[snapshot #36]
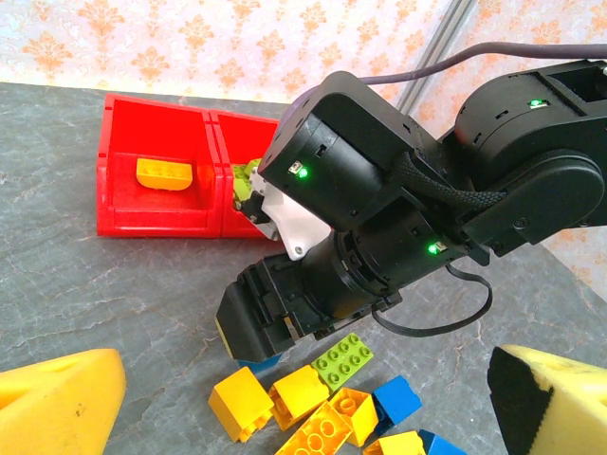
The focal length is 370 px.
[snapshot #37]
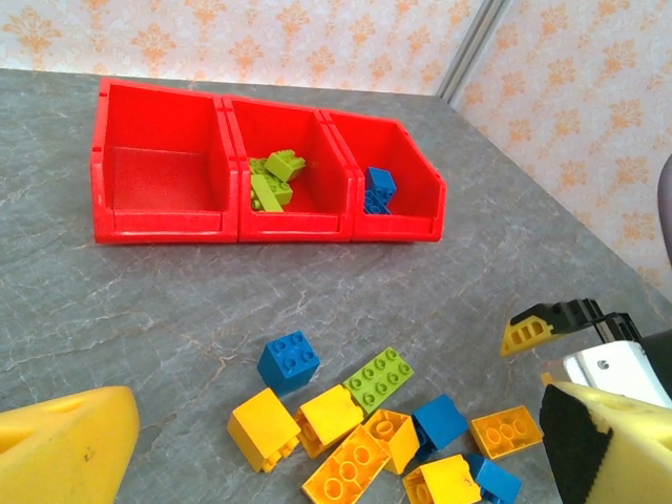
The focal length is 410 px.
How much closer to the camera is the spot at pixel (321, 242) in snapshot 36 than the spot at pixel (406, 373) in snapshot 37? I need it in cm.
9.4 centimetres
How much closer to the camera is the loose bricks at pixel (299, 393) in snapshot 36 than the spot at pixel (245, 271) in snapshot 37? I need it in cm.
10.1 centimetres
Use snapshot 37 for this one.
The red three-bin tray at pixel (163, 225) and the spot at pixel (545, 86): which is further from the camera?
the spot at pixel (545, 86)
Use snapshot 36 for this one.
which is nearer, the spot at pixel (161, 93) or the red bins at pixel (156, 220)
the red bins at pixel (156, 220)
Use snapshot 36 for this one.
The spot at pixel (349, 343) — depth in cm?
36.9 centimetres
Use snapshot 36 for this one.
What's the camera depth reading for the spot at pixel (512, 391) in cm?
8.2 centimetres
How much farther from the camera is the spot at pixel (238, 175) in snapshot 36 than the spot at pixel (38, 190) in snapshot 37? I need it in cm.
9.7 centimetres
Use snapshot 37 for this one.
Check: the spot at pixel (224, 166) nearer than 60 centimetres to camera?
yes
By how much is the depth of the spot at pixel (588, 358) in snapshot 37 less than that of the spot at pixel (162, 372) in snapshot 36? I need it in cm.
6.8 centimetres
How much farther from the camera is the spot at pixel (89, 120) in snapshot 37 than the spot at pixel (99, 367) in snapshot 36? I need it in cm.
39.8 centimetres
